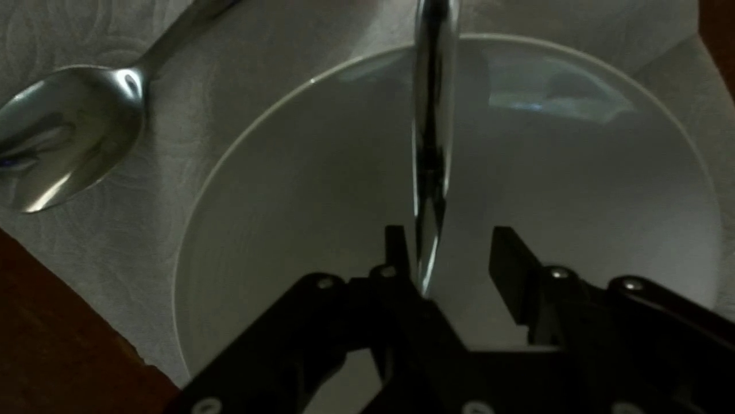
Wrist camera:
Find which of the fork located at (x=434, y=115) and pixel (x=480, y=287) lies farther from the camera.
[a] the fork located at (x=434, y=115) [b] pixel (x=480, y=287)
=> [b] pixel (x=480, y=287)
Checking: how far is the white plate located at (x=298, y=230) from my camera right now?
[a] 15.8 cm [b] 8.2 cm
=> [a] 15.8 cm
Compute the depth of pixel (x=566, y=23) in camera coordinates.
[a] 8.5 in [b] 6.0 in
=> [b] 6.0 in
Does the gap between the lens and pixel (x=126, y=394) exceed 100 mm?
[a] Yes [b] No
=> [a] Yes
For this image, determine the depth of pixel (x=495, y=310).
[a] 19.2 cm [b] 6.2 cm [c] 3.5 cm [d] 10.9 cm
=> [a] 19.2 cm
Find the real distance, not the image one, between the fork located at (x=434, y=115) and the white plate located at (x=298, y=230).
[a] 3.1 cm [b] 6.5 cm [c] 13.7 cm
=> [b] 6.5 cm
